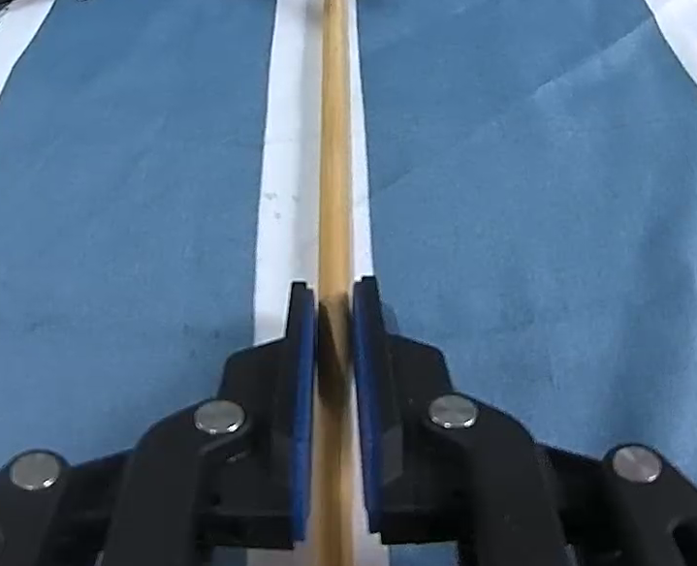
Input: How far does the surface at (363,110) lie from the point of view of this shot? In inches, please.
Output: roughly 6.4in
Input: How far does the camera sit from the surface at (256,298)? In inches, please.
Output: roughly 5.5in
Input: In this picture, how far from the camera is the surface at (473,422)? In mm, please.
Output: roughly 80mm
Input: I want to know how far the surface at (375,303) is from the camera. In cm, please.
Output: roughly 11.2cm
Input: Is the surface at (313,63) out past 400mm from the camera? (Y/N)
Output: N
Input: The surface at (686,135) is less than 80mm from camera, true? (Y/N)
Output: N
